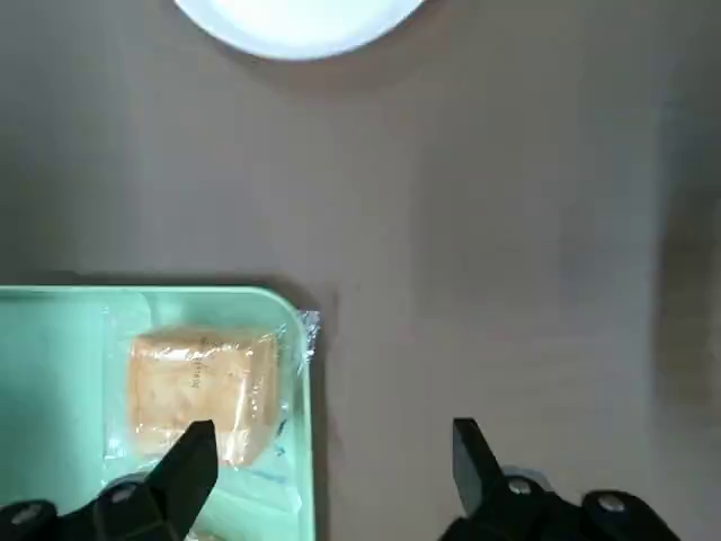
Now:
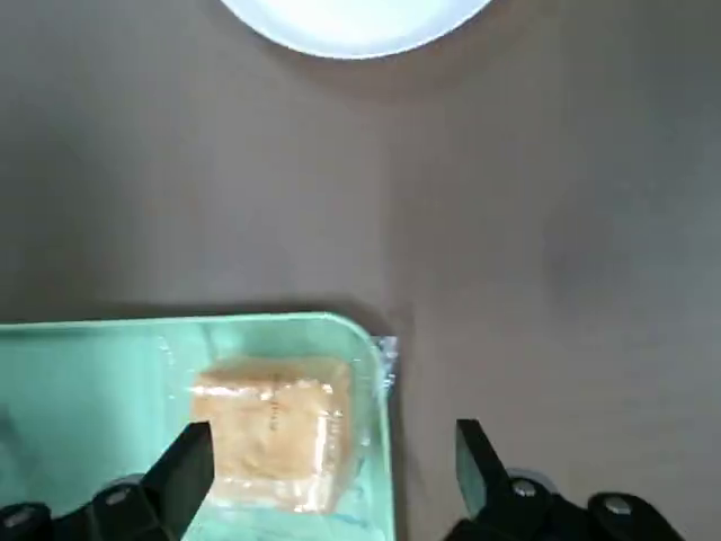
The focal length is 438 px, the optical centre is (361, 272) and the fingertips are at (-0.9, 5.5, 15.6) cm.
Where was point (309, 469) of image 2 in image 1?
[228, 424]
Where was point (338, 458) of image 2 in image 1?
[260, 418]
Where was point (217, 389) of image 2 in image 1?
[152, 350]
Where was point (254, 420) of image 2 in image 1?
[181, 378]
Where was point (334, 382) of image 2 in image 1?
[255, 346]
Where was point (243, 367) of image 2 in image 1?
[177, 332]
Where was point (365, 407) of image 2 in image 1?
[287, 374]
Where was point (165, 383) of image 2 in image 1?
[104, 344]
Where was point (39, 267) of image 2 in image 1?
out of view
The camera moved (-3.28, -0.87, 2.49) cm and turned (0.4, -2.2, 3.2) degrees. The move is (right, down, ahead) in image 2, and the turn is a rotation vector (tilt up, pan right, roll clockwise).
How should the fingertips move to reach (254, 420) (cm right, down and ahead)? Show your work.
Match in image 1: (181, 378)
Lens distortion: small
With the camera's turn undone = (181, 378) rotated by (-0.4, 2.2, -3.2) degrees = (206, 389)
Shift in x = 206 − 254 = -48 px
Pixels from centre = 206 − 361 = -155 px
Depth = (focal length × move right − pixels from centre × move ahead) ÷ shift = (438 × (-3.28) − (-155) × 2.49) ÷ (-48) = (-1436.64 − (-385.95)) ÷ (-48) = -1050.69 ÷ (-48) = 21.9 cm
Right of the camera = (x − centre x) × depth ÷ focal length = (254 − 361) × 21.9 ÷ 438 = -5.3 cm
Down from the camera = (y − centre y) × depth ÷ focal length = (420 − 272) × 21.9 ÷ 438 = 7.4 cm
Offset = (right, down, depth) − fingertips = (-5.3, 7.4, 21.9) − (-0.9, 5.5, 15.6) = (-4.4, 1.9, 6.3) cm
Between the fingers? no
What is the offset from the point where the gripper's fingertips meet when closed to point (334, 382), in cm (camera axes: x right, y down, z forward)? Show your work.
Match in image 1: (255, 346)
Lens distortion: small
With the camera's turn undone = (255, 346) rotated by (-0.4, 2.2, -3.2) degrees = (277, 354)
Shift in x = 277 − 334 = -57 px
Pixels from centre = 277 − 361 = -84 px
Depth = (focal length × move right − pixels from centre × move ahead) ÷ shift = (438 × (-3.28) − (-84) × 2.49) ÷ (-57) = (-1436.64 − (-209.16)) ÷ (-57) = -1227.48 ÷ (-57) = 21.5 cm
Right of the camera = (x − centre x) × depth ÷ focal length = (334 − 361) × 21.5 ÷ 438 = -1.3 cm
Down from the camera = (y − centre y) × depth ÷ focal length = (382 − 272) × 21.5 ÷ 438 = 5.4 cm
Offset = (right, down, depth) − fingertips = (-1.3, 5.4, 21.5) − (-0.9, 5.5, 15.6) = (-0.4, -0.1, 5.9) cm
Between the fingers? no
